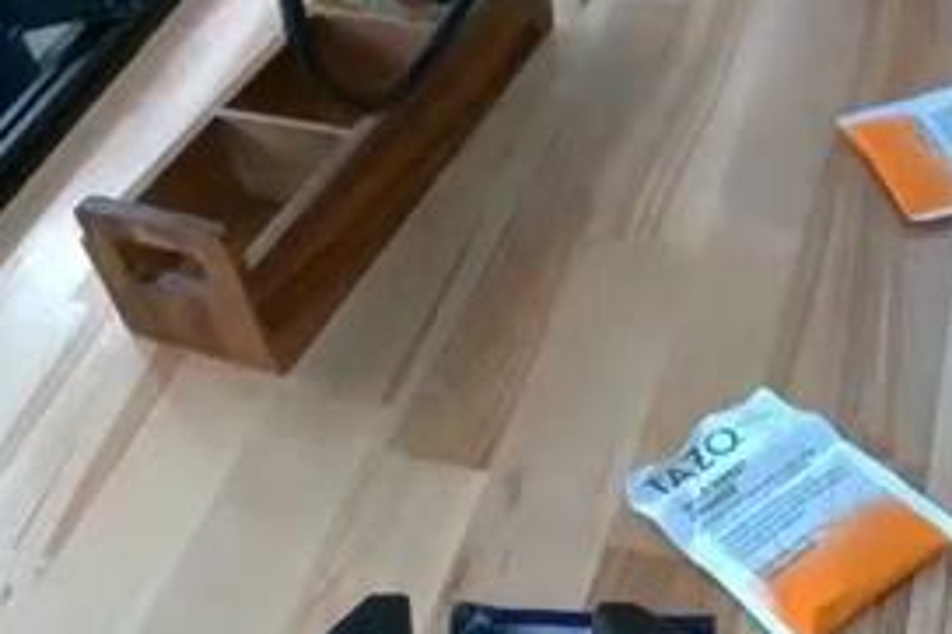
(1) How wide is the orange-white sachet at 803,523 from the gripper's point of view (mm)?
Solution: 78 mm
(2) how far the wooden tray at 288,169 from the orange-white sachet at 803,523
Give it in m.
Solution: 0.246 m
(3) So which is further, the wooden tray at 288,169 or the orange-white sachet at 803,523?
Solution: The wooden tray
